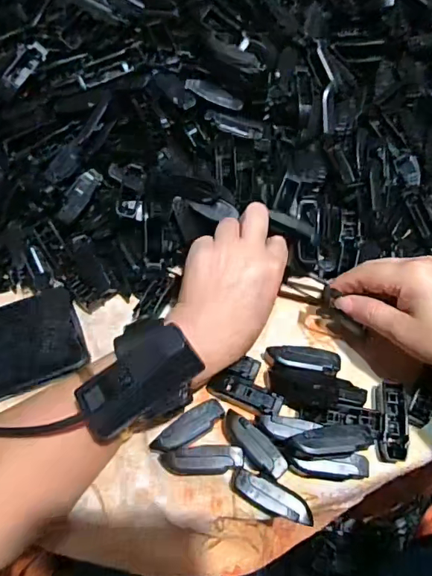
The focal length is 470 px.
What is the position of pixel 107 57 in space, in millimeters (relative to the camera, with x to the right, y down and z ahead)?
(-88, -187, 390)

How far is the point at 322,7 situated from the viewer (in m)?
0.437

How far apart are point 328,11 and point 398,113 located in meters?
0.115

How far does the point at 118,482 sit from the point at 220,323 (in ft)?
0.419

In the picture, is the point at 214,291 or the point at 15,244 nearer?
the point at 214,291

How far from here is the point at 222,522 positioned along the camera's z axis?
1.052 feet

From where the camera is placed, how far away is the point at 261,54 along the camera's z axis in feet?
1.216

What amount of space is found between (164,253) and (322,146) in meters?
0.162

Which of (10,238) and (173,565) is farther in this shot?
(10,238)

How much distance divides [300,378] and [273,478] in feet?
0.247

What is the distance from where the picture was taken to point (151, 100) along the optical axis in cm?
38.3

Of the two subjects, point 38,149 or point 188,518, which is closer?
point 188,518

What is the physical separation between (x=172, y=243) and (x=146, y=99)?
0.118 meters

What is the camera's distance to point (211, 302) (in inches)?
12.30

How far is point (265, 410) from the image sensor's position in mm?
325

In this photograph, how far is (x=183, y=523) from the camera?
0.299m

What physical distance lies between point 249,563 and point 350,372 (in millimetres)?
163

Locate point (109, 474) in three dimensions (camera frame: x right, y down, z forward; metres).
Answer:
(-0.073, 0.128, 0.316)

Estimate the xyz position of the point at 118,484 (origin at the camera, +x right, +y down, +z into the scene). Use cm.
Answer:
(-6.5, 13.3, 31.1)

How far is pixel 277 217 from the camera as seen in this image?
0.374 meters

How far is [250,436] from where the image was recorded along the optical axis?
31.6cm
